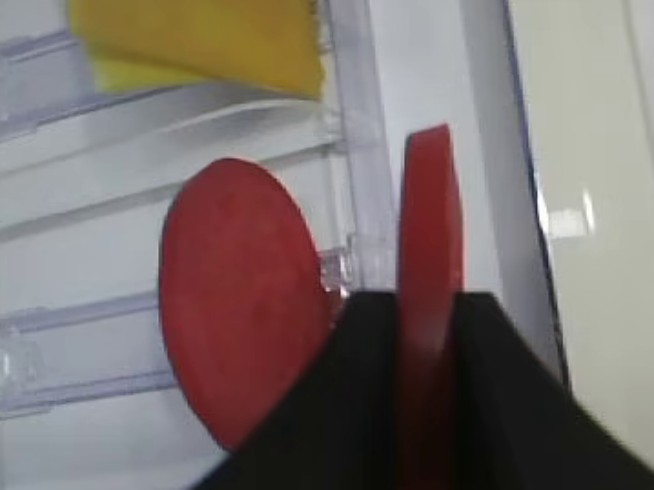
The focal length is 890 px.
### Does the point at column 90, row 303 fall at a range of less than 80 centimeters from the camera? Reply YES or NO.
YES

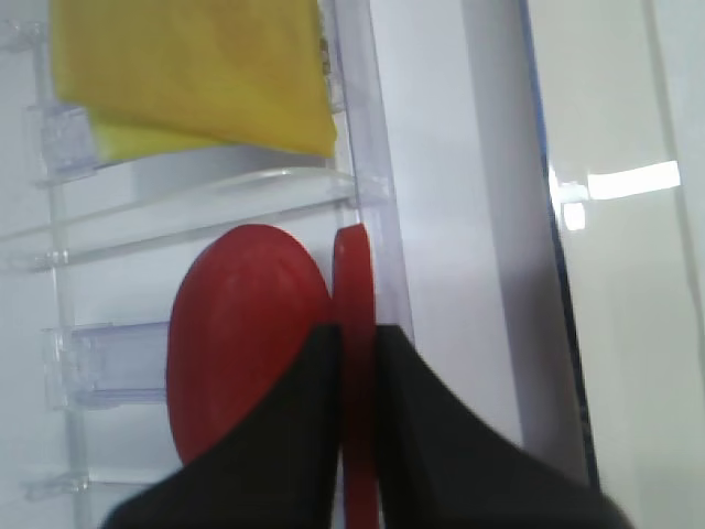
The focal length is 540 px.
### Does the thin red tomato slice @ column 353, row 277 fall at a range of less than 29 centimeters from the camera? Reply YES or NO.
YES

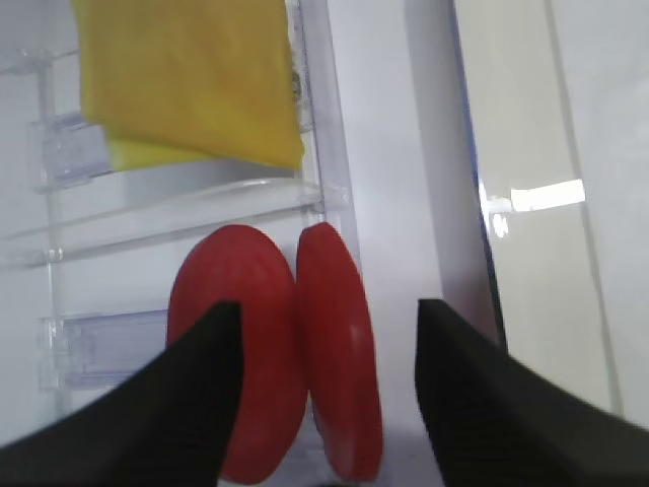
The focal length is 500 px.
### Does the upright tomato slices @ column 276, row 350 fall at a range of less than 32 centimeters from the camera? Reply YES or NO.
YES

